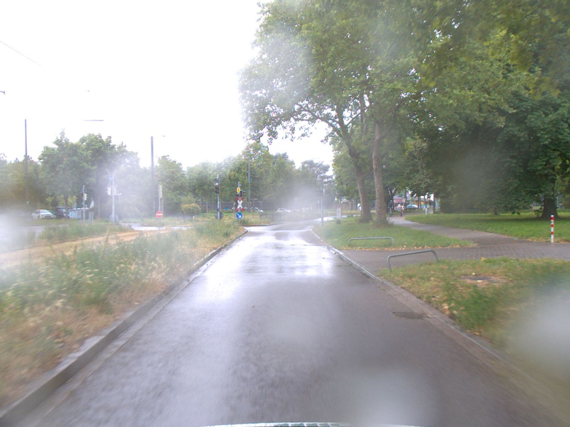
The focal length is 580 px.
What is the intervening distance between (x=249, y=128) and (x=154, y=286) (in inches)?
1139

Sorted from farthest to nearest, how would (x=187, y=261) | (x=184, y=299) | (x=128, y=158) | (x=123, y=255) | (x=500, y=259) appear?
(x=128, y=158)
(x=500, y=259)
(x=187, y=261)
(x=123, y=255)
(x=184, y=299)

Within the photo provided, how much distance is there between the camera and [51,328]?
6506mm

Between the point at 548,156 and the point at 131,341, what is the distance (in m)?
30.6

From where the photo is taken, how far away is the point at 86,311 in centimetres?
726

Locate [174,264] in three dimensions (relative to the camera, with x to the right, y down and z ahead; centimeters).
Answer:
(-221, 98, 1157)

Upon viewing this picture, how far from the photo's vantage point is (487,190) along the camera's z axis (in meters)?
34.7

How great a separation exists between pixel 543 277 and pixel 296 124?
106 feet

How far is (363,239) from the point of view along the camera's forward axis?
23309 millimetres

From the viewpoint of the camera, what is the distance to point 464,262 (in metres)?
14.7

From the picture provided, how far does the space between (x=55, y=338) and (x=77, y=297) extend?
200cm

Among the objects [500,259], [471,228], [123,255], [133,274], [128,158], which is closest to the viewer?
[133,274]

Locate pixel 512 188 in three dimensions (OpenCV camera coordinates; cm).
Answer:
(1336, -141, 3362)

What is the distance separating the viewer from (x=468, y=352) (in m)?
6.39

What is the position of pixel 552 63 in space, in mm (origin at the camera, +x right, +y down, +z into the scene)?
(6062, -3238, 12954)

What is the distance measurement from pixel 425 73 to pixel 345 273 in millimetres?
4872

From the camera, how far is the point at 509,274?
11.9 metres

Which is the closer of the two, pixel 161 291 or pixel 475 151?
pixel 161 291

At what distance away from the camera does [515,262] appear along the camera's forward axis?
13.6 m

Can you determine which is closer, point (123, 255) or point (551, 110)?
point (123, 255)

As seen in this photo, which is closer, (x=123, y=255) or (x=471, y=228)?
(x=123, y=255)

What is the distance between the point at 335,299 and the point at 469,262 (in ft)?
19.4

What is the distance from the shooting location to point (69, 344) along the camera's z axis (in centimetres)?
590
